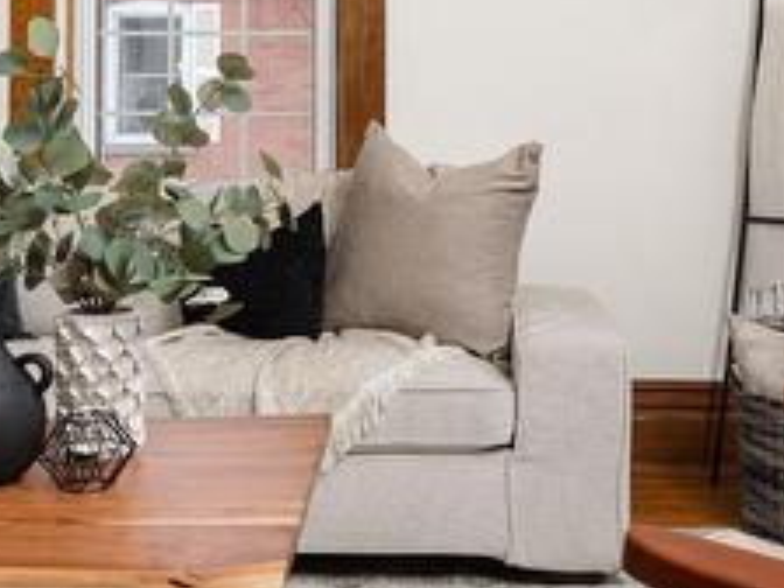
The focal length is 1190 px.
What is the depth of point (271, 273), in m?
2.86
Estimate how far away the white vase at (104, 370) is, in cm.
166.2
